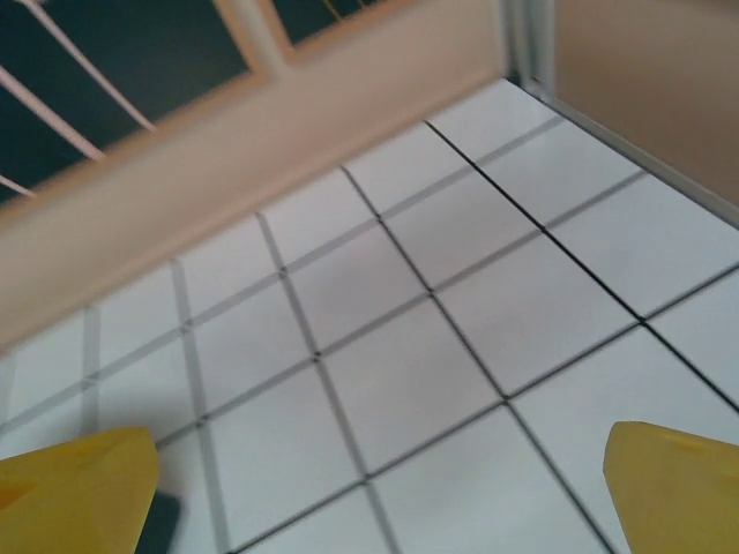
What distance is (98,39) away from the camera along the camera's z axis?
36.1 cm

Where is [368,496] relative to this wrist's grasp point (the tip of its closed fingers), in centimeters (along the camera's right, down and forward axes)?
(-0.2, 9.5, 18.1)

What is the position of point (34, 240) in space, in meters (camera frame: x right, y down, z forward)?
(-0.329, -0.040, 0.443)

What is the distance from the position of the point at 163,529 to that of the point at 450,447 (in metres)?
0.199

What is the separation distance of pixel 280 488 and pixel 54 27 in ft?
1.249

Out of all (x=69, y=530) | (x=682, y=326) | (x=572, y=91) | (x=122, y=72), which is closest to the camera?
(x=69, y=530)

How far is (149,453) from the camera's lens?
92 millimetres

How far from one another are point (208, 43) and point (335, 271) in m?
0.227

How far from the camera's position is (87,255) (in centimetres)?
47.1

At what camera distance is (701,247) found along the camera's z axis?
11.87 inches

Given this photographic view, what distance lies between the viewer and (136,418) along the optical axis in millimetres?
365

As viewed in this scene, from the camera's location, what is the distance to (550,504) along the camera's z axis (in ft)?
0.797

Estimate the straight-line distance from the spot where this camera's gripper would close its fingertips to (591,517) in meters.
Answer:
0.201

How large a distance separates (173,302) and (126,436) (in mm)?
377

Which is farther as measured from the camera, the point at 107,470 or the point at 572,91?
the point at 572,91

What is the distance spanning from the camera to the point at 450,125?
0.461 metres

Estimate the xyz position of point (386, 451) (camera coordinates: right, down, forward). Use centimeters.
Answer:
(1.1, 10.7, 28.8)

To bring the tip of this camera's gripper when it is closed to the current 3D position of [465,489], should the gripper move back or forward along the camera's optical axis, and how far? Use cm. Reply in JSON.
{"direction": "forward", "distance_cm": 16.7}

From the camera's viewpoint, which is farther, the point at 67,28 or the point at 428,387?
the point at 67,28

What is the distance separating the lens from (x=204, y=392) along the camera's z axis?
359 millimetres

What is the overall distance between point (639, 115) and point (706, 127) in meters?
0.061

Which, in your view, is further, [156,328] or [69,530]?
[156,328]

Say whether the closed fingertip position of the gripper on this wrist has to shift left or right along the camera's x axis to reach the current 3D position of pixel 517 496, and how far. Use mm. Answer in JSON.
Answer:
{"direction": "right", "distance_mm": 80}

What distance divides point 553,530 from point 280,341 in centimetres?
22.8

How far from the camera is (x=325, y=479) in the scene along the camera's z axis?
289 mm

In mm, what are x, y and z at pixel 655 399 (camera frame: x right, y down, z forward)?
(162, 67, 256)

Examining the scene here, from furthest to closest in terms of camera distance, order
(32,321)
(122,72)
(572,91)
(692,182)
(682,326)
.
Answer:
(32,321) > (572,91) > (122,72) > (692,182) > (682,326)
